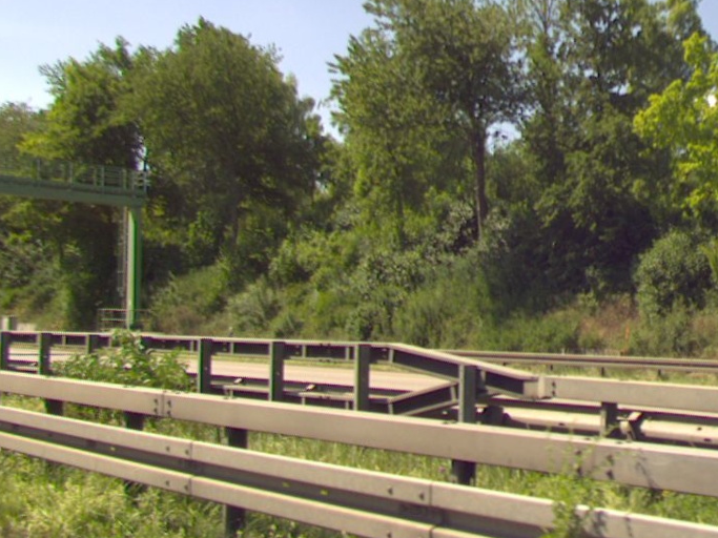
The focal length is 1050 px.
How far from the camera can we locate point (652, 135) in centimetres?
3455

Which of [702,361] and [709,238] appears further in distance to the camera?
[709,238]

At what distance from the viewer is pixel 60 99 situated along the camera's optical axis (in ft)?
223

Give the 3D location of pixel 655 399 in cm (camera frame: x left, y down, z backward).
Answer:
(-189, 82, -653)

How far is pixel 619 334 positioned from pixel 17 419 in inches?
955

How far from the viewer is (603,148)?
35.2 m

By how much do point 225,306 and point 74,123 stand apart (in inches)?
694

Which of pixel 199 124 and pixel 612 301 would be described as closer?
pixel 612 301

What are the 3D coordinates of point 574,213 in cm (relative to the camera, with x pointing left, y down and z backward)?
(-745, -186, -3580)

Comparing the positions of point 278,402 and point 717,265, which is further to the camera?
point 717,265

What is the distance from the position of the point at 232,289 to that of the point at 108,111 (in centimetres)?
1602

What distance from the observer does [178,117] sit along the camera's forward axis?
5769 centimetres

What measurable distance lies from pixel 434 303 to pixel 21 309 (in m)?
44.1

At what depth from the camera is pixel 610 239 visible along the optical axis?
34996 millimetres

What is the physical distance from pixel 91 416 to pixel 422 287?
33.7 m

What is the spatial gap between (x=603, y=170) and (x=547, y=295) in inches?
199

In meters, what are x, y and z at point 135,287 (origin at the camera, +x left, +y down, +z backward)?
(10.87, 0.91, -56.60)

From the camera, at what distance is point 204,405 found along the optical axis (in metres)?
10.4

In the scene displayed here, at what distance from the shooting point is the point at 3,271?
263ft

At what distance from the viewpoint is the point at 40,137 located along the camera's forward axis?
249 feet

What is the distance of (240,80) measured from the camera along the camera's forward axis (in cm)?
5789

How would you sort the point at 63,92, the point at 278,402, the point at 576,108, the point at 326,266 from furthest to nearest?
the point at 63,92, the point at 326,266, the point at 576,108, the point at 278,402

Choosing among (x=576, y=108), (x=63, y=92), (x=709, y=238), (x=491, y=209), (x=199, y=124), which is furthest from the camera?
(x=63, y=92)
